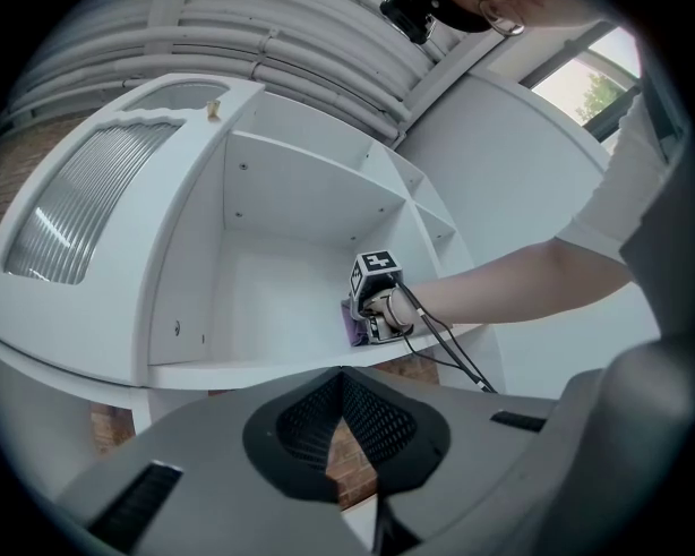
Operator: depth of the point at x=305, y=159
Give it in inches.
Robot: approx. 10.1 inches
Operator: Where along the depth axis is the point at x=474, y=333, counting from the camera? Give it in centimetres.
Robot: approx. 47.6 centimetres
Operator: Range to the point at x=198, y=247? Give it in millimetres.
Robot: approx. 193 millimetres
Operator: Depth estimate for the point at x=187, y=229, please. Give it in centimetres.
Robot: approx. 14.2 centimetres
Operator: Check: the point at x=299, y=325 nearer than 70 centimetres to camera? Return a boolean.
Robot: true
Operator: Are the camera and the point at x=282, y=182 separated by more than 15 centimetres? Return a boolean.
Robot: true
